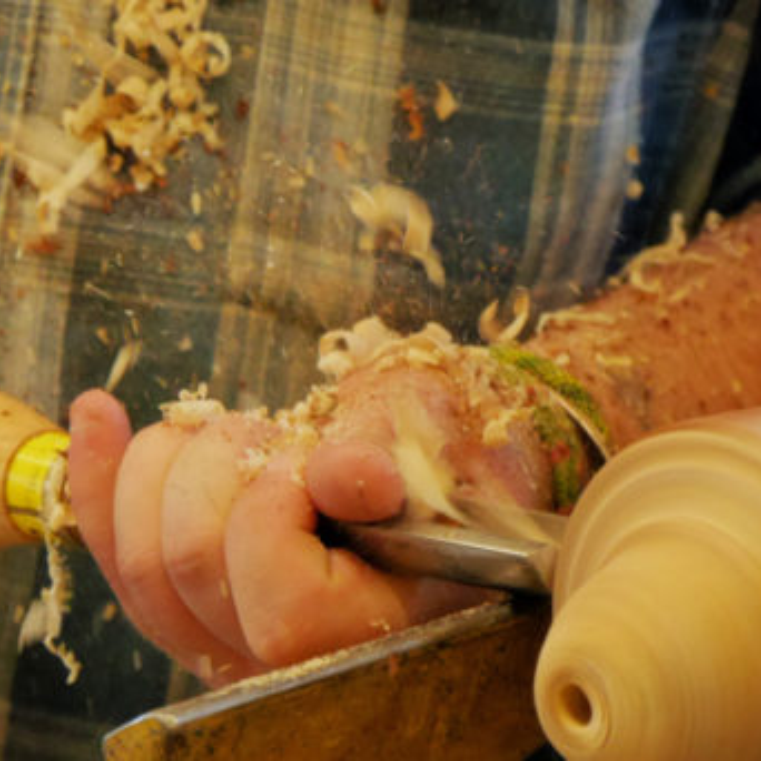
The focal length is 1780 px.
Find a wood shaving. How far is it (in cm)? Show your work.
Pixel: (56, 581)
Opposite edges: (56, 461), (65, 682)
Size in pixels = sqrt((65 - 56)**2 + (682 - 461)**2) = 221 px
Physical size ~ 6.0 cm
Distance from the camera = focal length * physical size / size in pixels = 1780 * 6.0 / 221 = 48.3 cm
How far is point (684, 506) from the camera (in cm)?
29.4
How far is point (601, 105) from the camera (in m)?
0.461
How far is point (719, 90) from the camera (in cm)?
49.2
